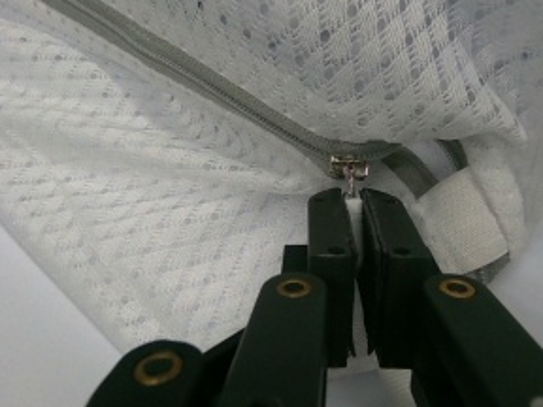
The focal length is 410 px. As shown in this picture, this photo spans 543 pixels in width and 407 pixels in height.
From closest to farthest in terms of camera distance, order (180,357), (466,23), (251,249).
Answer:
1. (180,357)
2. (466,23)
3. (251,249)

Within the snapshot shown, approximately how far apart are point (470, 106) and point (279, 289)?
0.06m

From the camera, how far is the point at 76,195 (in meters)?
0.14

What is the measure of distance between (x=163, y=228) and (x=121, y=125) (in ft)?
0.13

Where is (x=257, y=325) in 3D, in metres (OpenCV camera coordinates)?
(-0.002, 0.018, 0.061)

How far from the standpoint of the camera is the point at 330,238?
0.08 meters

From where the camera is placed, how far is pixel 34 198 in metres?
0.14

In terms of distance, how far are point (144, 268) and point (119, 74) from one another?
68 millimetres

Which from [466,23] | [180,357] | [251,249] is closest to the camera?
[180,357]

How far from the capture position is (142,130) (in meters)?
0.14

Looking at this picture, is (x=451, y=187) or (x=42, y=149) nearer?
(x=451, y=187)

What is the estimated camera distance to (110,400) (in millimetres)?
53

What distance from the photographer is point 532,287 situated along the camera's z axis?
110mm

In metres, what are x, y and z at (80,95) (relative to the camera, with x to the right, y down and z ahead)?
(-0.065, -0.037, 0.147)

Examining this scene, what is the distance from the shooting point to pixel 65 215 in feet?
0.44

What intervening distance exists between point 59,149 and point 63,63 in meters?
0.03

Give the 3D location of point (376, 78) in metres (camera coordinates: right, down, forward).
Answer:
(0.027, -0.033, 0.105)

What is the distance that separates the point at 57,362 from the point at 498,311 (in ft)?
0.41

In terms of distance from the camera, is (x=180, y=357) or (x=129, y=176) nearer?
(x=180, y=357)

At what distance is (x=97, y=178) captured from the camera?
0.14m

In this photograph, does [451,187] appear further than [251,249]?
No

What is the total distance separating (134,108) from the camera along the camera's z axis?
14.2 cm
